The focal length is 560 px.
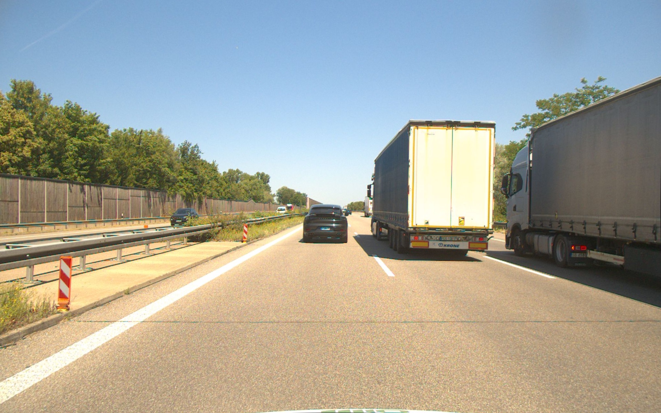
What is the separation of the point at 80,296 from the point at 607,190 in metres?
11.3

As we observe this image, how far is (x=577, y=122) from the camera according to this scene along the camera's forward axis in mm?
14597

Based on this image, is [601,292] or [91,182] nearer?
[601,292]

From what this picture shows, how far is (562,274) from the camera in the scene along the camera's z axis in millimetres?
13117

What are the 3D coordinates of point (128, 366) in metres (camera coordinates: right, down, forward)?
(-1.97, 1.48, 5.28)

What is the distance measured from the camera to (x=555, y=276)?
12648 millimetres

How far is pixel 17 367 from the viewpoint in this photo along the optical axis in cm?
521

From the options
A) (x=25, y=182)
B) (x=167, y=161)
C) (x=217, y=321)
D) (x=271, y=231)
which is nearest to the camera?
(x=217, y=321)

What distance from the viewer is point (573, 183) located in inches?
581

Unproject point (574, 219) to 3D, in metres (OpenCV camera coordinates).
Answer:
(6.34, 0.41, 14.76)

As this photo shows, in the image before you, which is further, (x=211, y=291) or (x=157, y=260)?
(x=157, y=260)

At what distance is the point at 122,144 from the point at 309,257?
60.2 m

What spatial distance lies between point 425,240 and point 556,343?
921 centimetres

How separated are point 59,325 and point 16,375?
2205 mm

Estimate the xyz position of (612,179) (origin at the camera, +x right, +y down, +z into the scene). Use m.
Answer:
(6.36, -0.51, 12.76)

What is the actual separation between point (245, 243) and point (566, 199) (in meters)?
12.1

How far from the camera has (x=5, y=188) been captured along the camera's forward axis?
42.9 metres

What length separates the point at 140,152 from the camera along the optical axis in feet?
250

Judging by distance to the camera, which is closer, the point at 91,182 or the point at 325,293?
the point at 325,293

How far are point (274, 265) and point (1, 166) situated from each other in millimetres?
41038

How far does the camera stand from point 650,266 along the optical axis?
11296 mm

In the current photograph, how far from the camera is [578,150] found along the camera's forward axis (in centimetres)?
1451

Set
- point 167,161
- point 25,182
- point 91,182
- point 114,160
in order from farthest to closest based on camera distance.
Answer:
point 167,161
point 114,160
point 91,182
point 25,182
